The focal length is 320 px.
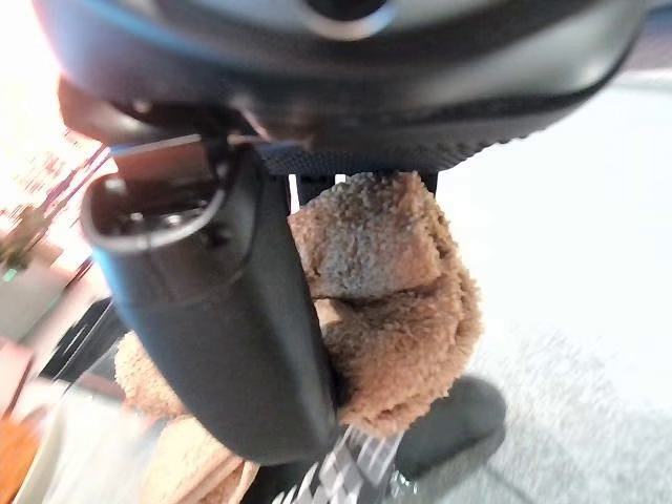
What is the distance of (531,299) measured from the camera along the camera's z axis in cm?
49.6

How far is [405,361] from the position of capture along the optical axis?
0.251 feet

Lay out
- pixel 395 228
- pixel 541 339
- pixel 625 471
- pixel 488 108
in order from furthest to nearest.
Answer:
pixel 541 339 → pixel 625 471 → pixel 395 228 → pixel 488 108

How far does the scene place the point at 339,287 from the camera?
0.08 metres

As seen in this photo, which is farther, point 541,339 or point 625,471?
point 541,339

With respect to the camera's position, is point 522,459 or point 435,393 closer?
point 435,393

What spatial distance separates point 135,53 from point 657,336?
0.54m

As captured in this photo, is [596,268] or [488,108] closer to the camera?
[488,108]

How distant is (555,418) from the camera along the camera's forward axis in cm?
38.7

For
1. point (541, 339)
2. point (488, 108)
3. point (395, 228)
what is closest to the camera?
point (488, 108)

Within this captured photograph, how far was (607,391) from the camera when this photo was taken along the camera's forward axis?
14.67 inches

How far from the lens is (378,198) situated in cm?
7.9

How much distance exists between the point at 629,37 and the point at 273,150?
6.1 cm

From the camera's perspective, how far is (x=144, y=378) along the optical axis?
100 millimetres

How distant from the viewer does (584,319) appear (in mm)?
434

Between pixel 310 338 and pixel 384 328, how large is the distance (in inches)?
0.73

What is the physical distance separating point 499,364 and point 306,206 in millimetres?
479

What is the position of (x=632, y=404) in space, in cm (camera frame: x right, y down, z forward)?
(33.5, 16.0, 35.1)

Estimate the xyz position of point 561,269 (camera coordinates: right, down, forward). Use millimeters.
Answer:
(358, 10, 500)

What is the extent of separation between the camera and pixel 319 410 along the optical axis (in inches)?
3.07

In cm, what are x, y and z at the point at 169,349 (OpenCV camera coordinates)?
(-3.1, 1.6, 6.0)

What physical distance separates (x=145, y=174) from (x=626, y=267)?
595mm
